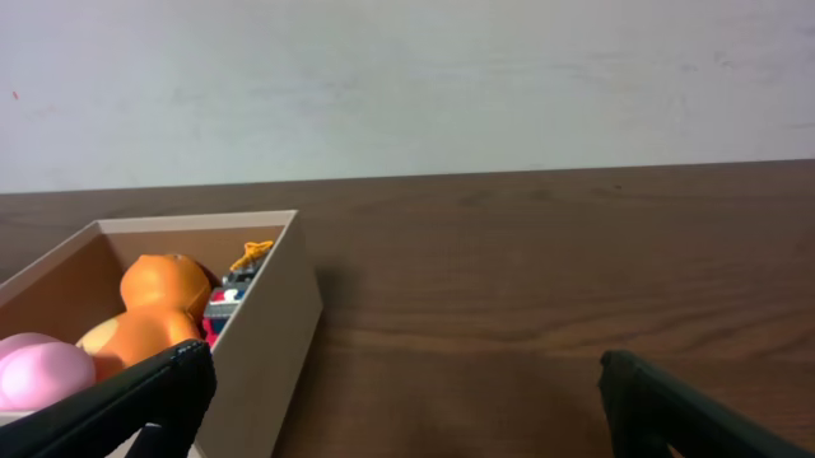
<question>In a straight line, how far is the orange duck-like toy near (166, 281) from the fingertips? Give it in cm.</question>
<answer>29.2</answer>
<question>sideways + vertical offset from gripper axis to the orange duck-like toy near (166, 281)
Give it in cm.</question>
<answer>left 18.7, down 10.0</answer>
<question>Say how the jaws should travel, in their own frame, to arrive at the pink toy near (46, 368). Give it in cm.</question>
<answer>left 19.3, down 9.0, forward 9.6</answer>
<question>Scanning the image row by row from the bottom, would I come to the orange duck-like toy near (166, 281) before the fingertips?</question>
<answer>no</answer>
